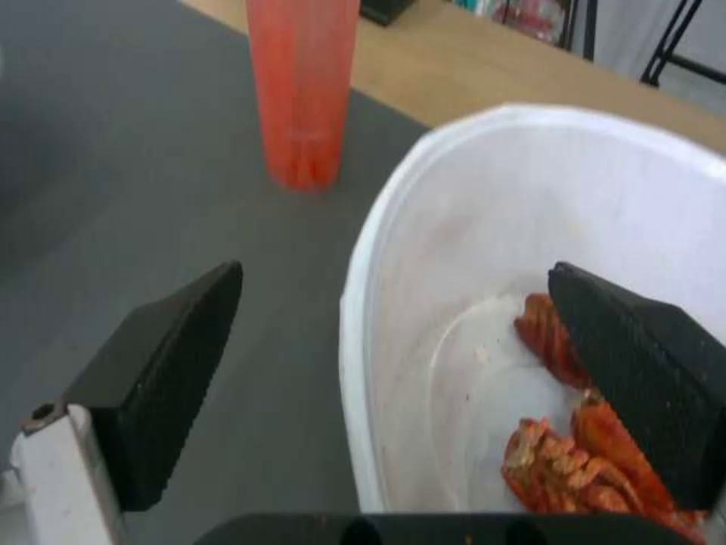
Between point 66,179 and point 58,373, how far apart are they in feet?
0.381

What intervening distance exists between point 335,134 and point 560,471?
0.632ft

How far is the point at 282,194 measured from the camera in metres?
0.256

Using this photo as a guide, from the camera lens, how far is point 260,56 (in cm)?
21.3

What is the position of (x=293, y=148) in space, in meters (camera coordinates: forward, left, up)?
(0.241, 0.046, 0.060)

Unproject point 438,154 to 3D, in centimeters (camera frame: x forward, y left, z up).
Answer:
(14.9, -3.0, 3.6)

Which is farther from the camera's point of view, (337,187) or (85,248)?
(337,187)

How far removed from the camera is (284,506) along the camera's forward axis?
0.155 metres

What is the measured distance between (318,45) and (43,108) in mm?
221

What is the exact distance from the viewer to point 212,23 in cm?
38.2

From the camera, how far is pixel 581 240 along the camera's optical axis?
0.204 meters

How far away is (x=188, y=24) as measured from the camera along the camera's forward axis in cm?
37.4

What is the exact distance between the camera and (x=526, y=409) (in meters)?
0.193

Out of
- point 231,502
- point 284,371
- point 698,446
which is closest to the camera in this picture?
point 698,446

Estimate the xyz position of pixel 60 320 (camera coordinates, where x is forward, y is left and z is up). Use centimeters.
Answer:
(18.4, 15.3, -1.9)

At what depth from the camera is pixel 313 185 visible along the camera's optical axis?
0.855 feet

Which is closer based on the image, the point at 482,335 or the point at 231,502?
the point at 231,502

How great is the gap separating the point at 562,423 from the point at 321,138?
0.189 meters

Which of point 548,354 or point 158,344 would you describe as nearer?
point 158,344

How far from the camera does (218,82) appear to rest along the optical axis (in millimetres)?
324

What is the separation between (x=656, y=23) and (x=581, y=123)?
266.2 centimetres

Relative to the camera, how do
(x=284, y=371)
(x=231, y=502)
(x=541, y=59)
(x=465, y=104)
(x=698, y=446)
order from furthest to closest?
(x=541, y=59), (x=465, y=104), (x=284, y=371), (x=231, y=502), (x=698, y=446)

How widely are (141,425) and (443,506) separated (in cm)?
13.6
